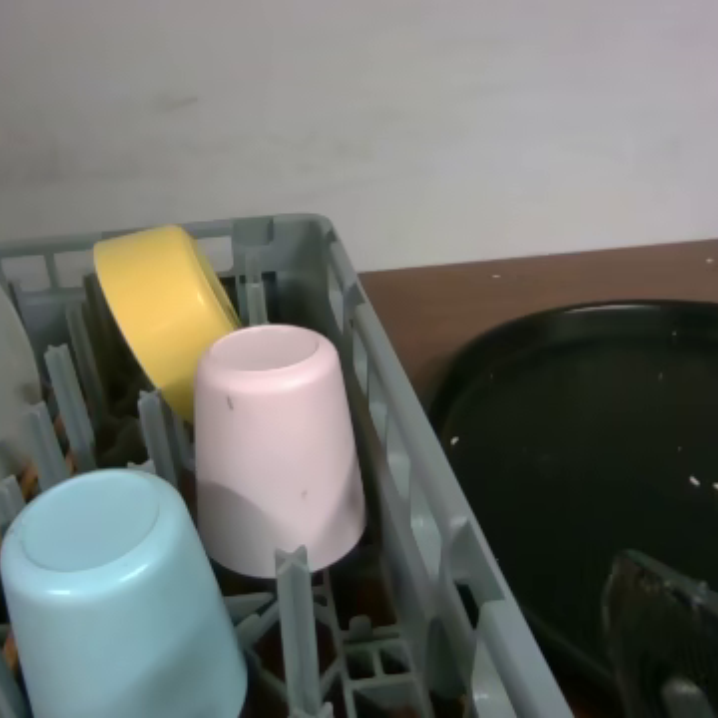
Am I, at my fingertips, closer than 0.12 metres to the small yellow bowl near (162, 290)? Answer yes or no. No.
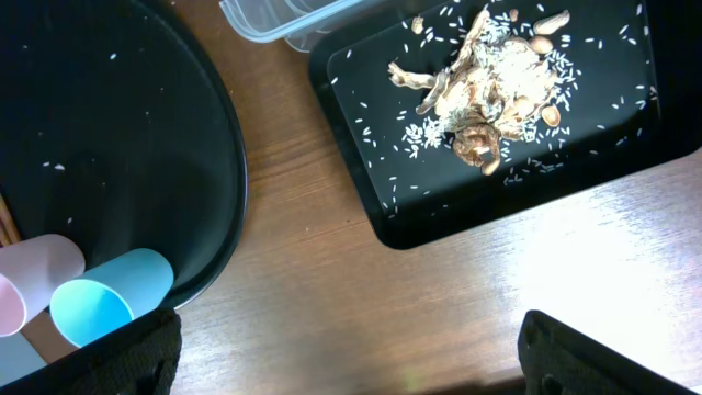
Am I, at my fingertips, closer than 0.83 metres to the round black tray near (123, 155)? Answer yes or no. Yes.
